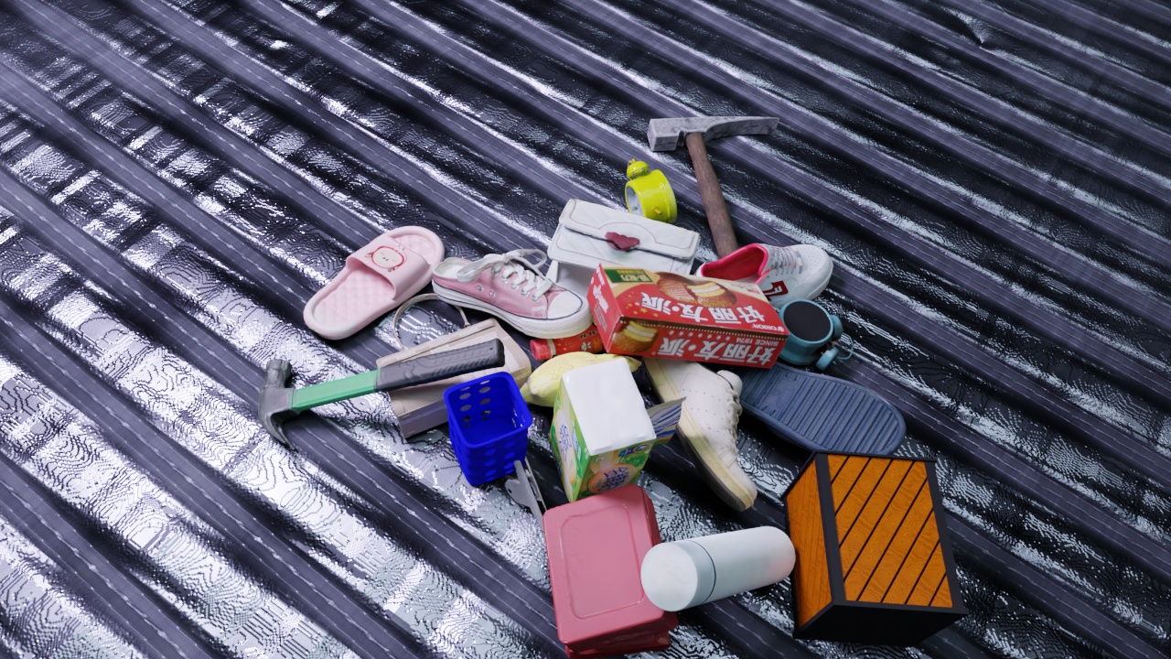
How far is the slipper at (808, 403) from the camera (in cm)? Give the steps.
Edge pixels: (740, 391), (905, 435)
Physical size across the line of sight ≈ 22.0 cm
Apparent size = √((905 − 740)² + (435 − 391)²) = 171 px
Focal length ≈ 840 px
Depth = focal length × physical size ÷ apparent size = 840 × 22.0 ÷ 171 = 108.1 cm
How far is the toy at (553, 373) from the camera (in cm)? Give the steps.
Edge pixels: (528, 403), (634, 358)
Physical size across the line of sight ≈ 14.2 cm
Apparent size = √((634 − 528)² + (403 − 358)²) = 115 px
Depth = focal length × physical size ÷ apparent size = 840 × 14.2 ÷ 115 = 103.7 cm
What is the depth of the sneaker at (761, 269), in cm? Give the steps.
Edge pixels: (696, 274), (831, 275)
Physical size across the line of sight ≈ 19.0 cm
Apparent size = √((831 − 696)² + (275 − 274)²) = 135 px
Depth = focal length × physical size ÷ apparent size = 840 × 19.0 ÷ 135 = 118.2 cm
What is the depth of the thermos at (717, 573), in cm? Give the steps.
Edge pixels: (641, 582), (794, 552)
Physical size across the line of sight ≈ 16.7 cm
Apparent size = √((794 − 641)² + (582 − 552)²) = 156 px
Depth = focal length × physical size ÷ apparent size = 840 × 16.7 ÷ 156 = 89.9 cm
